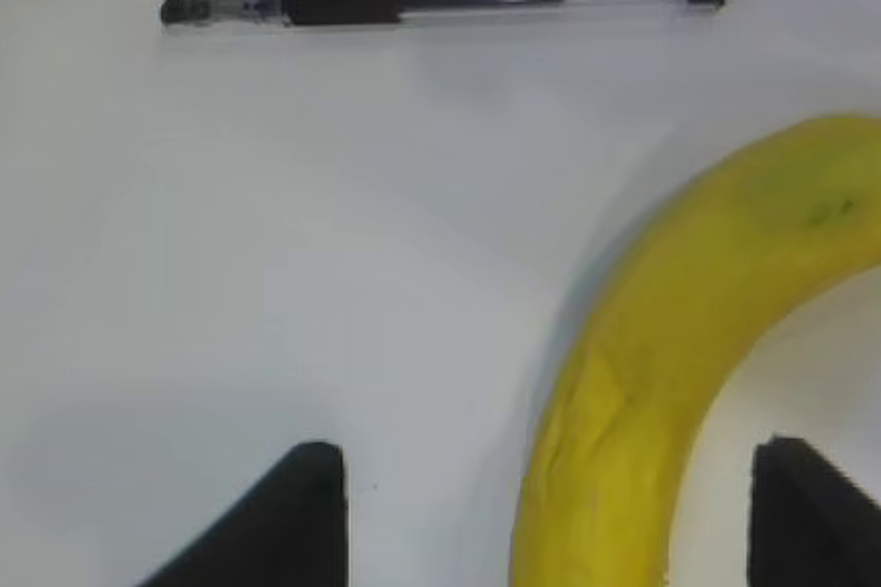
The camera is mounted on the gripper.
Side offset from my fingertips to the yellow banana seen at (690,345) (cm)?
3.1 cm to the right
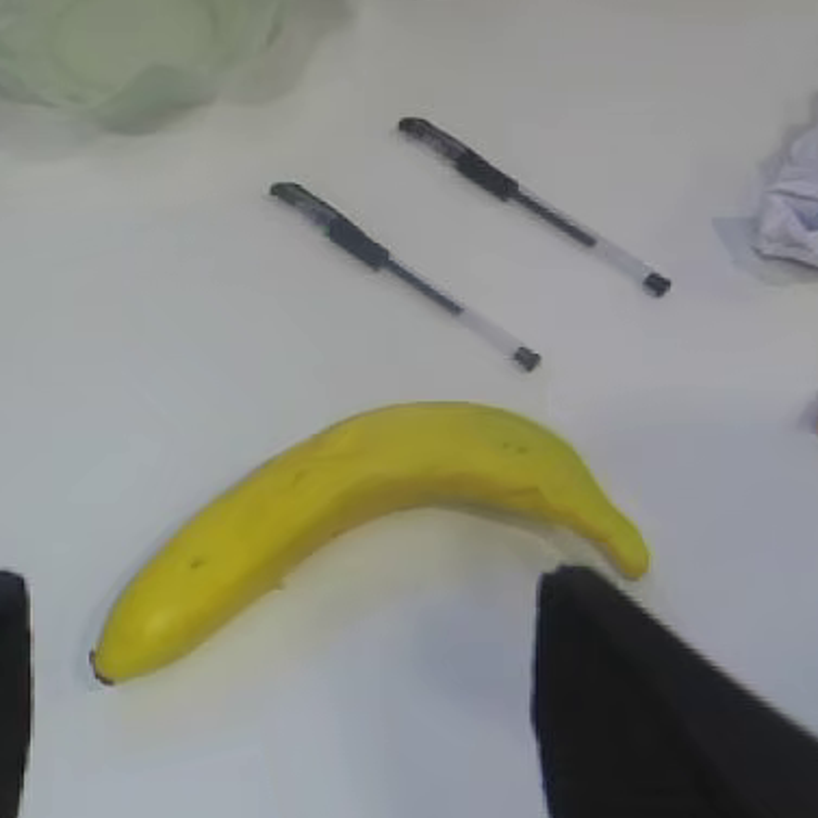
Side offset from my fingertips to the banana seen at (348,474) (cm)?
2.8 cm to the right
